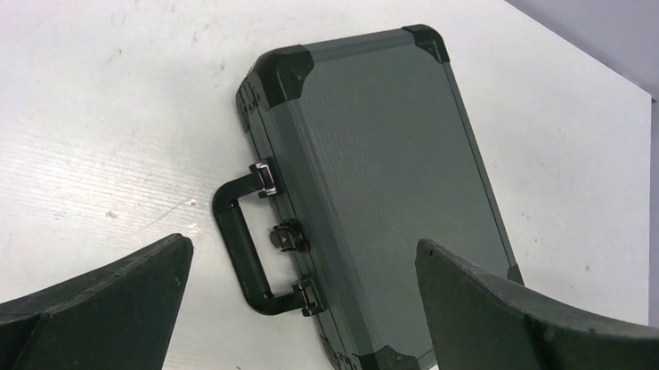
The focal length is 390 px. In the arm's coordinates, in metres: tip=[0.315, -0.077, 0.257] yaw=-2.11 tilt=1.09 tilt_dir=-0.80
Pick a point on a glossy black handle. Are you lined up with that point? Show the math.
Glossy black handle: pixel (271, 305)
Spot straight below the gripper: (197, 250)
Error right in the image ≈ 0.068 m
Error up in the image ≈ -0.051 m
Image right, in the arm's axes = (cos(yaw), sin(yaw)) = (cos(-2.11), sin(-2.11)) = (-0.513, -0.858)
Image up, in the arm's axes = (-sin(yaw), cos(yaw)) = (0.858, -0.513)
Move = error right × image right + error up × image up = 0.068 × (-0.513, -0.858) + (-0.051) × (0.858, -0.513) = (-0.079, -0.032) m
Goal = tip + move = (0.315, -0.077) + (-0.079, -0.032) = (0.236, -0.109) m
Length of the move = √((-0.079)² + (-0.032)²) = 0.085 m
Lined up (within 0.02 m)? 0.085 ≥ 0.02, so no
